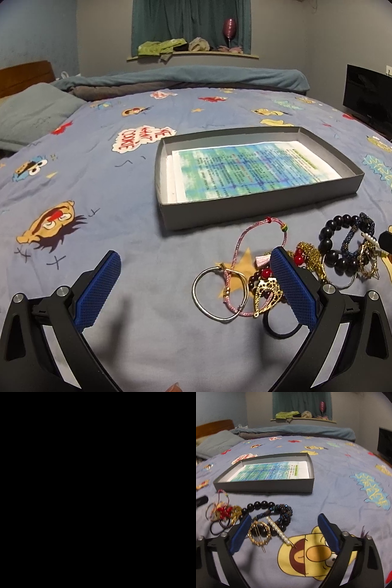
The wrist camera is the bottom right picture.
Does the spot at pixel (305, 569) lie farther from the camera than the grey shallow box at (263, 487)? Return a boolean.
False
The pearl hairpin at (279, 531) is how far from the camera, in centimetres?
Around 12.8 cm.
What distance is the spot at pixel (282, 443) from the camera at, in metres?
The spot at pixel (282, 443) sits about 0.697 m away.
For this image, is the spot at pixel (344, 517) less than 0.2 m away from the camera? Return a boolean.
True
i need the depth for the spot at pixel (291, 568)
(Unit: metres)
I'd say 0.094 m.
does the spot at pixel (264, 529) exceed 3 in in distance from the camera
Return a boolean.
True
